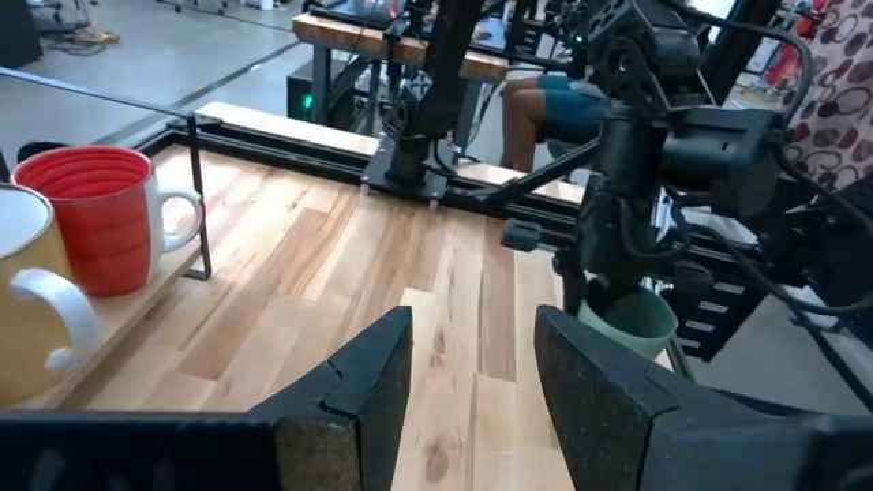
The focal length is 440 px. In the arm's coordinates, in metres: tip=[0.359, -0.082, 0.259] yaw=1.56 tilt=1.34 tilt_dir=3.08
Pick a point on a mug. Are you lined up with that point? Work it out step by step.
Mug: pixel (96, 179)
Spot straight below the gripper: below the image
Offset right in the image ≈ -0.277 m
Offset up in the image ≈ 0.255 m
Image right, in the arm's axes = (cos(yaw), sin(yaw)) = (cos(1.56), sin(1.56)) = (0.011, 1.000)
Image up, in the arm's axes = (-sin(yaw), cos(yaw)) = (-1.000, 0.011)
Move = offset right × image right + offset up × image up = -0.277 × (0.011, 1.000) + 0.255 × (-1.000, 0.011) = (-0.258, -0.274) m
Goal = tip + move = (0.359, -0.082) + (-0.258, -0.274) = (0.101, -0.356) m
Length of the move = √((-0.258)² + (-0.274)²) = 0.376 m
Lined up (within 0.02 m)? 0.376 ≥ 0.02, so no
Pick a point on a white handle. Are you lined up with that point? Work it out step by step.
White handle: pixel (37, 284)
Spot straight below the gripper: below the image
Offset right in the image ≈ -0.213 m
Offset up in the image ≈ 0.109 m
Image right, in the arm's axes = (cos(yaw), sin(yaw)) = (cos(1.56), sin(1.56)) = (0.011, 1.000)
Image up, in the arm's axes = (-sin(yaw), cos(yaw)) = (-1.000, 0.011)
Move = offset right × image right + offset up × image up = -0.213 × (0.011, 1.000) + 0.109 × (-1.000, 0.011) = (-0.111, -0.212) m
Goal = tip + move = (0.359, -0.082) + (-0.111, -0.212) = (0.248, -0.294) m
Length of the move = √((-0.111)² + (-0.212)²) = 0.239 m
Lined up (within 0.02 m)? 0.239 ≥ 0.02, so no
